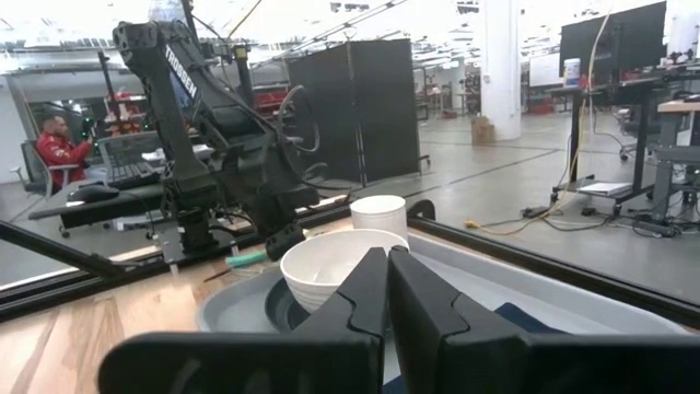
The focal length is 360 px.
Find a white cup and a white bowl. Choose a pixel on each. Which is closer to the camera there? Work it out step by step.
White cup: pixel (377, 211), depth ≈ 52.4 cm
White bowl: pixel (317, 264), depth ≈ 45.9 cm
Compare the depths: 45.9 < 52.4
Closer to the camera: white bowl
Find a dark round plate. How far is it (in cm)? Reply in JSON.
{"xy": [286, 312], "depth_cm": 41.5}
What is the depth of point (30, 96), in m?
3.75
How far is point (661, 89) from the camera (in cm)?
258.6
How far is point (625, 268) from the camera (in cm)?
207.9
